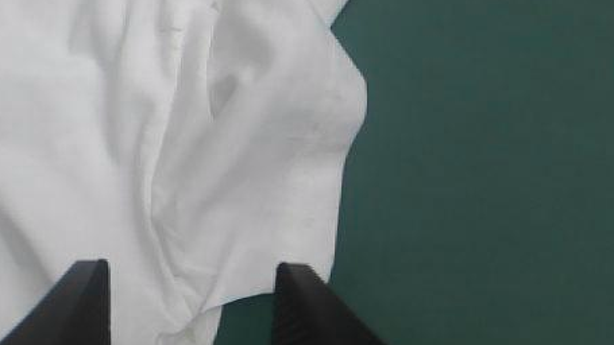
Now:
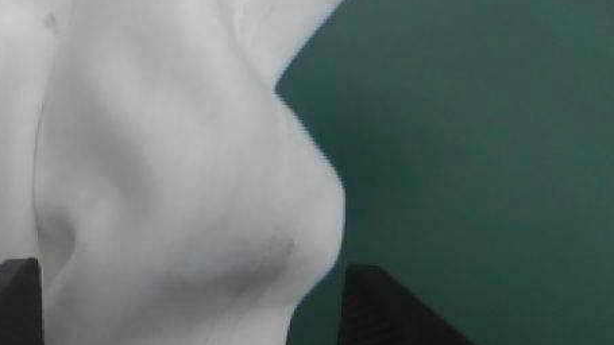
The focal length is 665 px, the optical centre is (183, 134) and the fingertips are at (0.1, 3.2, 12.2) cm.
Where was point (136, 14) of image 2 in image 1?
out of view
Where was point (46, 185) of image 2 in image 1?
[215, 74]
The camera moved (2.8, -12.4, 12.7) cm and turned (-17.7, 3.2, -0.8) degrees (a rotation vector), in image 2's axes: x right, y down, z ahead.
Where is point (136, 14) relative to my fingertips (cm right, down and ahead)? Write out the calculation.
Match in image 1: out of view, so can't triangulate
Depth ≈ 12.4 cm
Right of the camera = (x − centre x) × depth / focal length = (136 − 183) × 12.4 / 665 = -0.9 cm
Down from the camera = (y − centre y) × depth / focal length = (14 − 134) × 12.4 / 665 = -2.2 cm
From the fingertips = (right, down, depth) − fingertips = (-0.9, -2.2, 12.4) − (0.1, 3.2, 12.2) = (-1.0, -5.4, 0.2) cm
Between the fingers? no
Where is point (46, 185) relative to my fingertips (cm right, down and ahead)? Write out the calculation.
Match in image 1: (215, 74)
Lens distortion: small
Without the rotation = (215, 74) rotated by (17.7, -3.2, 0.8) degrees = (181, -146)
Shift in y = -146 − 185 = -331 px
Pixels from centre = -146 − 134 = -280 px
Depth = (focal length × move down − pixels from centre × move ahead) / shift = (665 × (-12.4) − (-280) × 12.7) / (-331) = (-8246 − (-3556)) / (-331) = -4690 / (-331) = 14.2 cm
Right of the camera = (x − centre x) × depth / focal length = (46 − 183) × 14.2 / 665 = -2.9 cm
Down from the camera = (y − centre y) × depth / focal length = (185 − 134) × 14.2 / 665 = 1.1 cm
From the fingertips = (right, down, depth) − fingertips = (-2.9, 1.1, 14.2) − (0.1, 3.2, 12.2) = (-3.0, -2.1, 2.0) cm
Between the fingers? no
